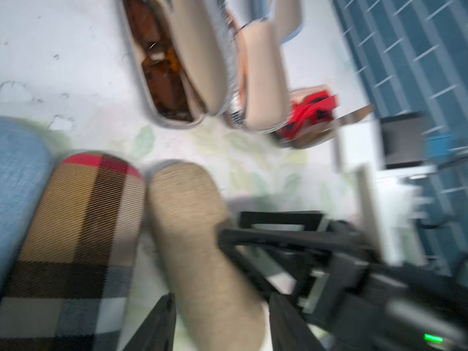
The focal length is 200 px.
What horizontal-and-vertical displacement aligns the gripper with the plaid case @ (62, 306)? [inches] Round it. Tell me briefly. You'd go 3 inches left and 1 inch down.
